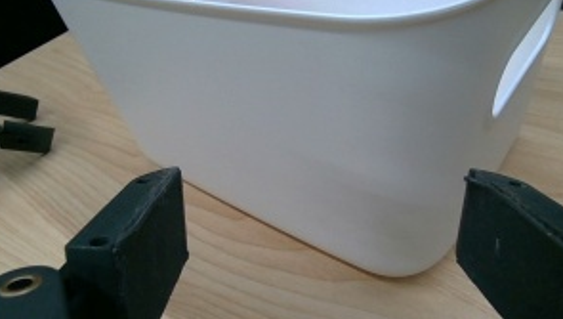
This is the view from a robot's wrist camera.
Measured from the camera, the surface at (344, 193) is 180 mm away.
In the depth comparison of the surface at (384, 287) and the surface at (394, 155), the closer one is the surface at (394, 155).
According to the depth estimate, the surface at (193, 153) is 250 mm from the camera.
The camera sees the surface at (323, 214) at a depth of 201 mm.
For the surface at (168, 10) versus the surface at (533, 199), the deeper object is the surface at (168, 10).
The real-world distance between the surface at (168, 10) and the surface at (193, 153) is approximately 101 mm.
